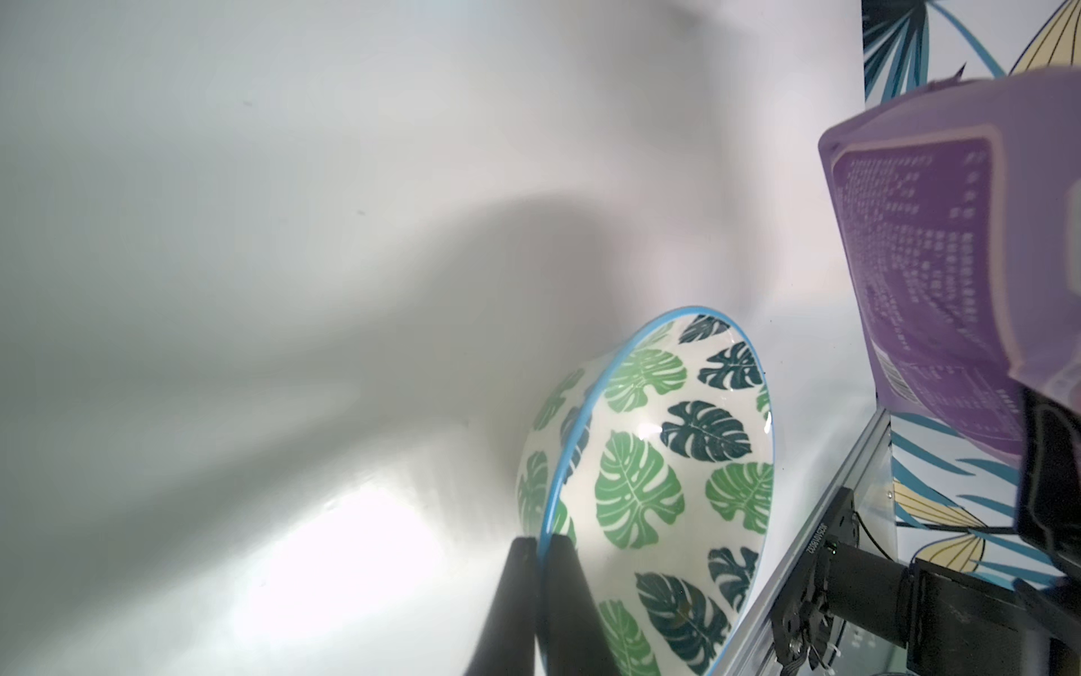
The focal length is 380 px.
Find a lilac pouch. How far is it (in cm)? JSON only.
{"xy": [955, 167], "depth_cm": 12.9}
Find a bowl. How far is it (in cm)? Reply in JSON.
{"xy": [647, 458], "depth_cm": 17.3}
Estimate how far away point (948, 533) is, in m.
0.57
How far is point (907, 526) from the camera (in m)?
0.61
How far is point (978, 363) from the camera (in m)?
0.15
